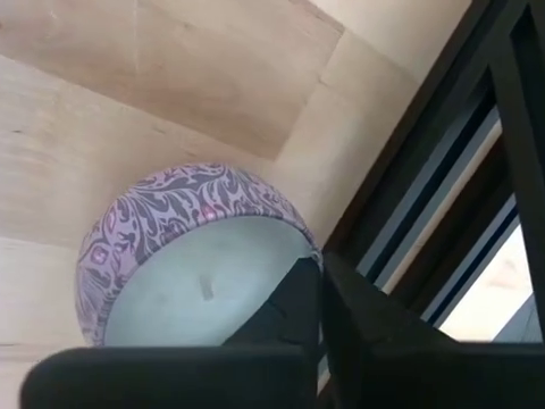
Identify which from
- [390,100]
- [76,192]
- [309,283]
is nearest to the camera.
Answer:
[309,283]

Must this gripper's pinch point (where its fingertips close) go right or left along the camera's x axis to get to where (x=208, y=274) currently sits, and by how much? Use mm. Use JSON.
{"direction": "left", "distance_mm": 32}

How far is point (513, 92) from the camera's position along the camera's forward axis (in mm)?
104

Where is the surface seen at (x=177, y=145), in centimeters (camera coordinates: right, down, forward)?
(-2.7, -1.7, 10.7)

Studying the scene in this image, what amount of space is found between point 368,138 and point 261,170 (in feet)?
0.134

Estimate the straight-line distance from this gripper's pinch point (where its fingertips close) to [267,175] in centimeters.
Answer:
3.6

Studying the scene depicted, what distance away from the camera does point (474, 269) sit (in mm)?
179

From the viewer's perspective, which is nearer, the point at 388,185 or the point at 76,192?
the point at 76,192

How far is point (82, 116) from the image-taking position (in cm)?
9.5

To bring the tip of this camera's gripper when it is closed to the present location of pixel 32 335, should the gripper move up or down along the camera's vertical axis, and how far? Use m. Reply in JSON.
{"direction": "down", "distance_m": 0.023}

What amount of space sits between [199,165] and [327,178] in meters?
0.050

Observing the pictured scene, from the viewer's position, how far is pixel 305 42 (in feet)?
0.347

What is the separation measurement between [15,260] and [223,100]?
7.5 centimetres

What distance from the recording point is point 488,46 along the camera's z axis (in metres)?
0.118

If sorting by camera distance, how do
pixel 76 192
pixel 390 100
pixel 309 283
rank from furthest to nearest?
pixel 390 100
pixel 76 192
pixel 309 283

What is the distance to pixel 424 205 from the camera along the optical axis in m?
0.140

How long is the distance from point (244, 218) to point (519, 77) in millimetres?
89

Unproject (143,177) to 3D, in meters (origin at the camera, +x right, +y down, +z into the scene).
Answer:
(-0.037, -0.008, 0.108)

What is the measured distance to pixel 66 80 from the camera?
0.090 m

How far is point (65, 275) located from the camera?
11.5 centimetres

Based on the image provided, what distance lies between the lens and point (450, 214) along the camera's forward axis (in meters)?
0.165

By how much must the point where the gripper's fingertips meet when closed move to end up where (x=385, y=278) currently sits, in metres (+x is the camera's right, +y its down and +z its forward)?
(0.033, 0.012, 0.043)

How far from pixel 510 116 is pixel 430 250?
0.270 feet

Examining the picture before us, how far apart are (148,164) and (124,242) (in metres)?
0.023

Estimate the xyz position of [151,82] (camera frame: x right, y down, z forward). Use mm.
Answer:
(-31, -32, 97)

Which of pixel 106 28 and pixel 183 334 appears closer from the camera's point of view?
pixel 106 28

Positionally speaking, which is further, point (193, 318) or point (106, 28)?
point (193, 318)
